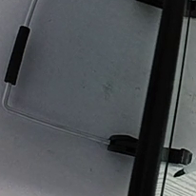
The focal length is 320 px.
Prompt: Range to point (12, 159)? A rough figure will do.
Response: about 0.27 metres

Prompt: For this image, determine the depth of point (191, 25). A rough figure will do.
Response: about 0.33 metres

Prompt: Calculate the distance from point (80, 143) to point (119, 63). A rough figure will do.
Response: about 0.08 metres

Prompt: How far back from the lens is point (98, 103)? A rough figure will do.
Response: about 0.29 metres

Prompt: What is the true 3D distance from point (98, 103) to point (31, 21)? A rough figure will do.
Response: about 0.10 metres

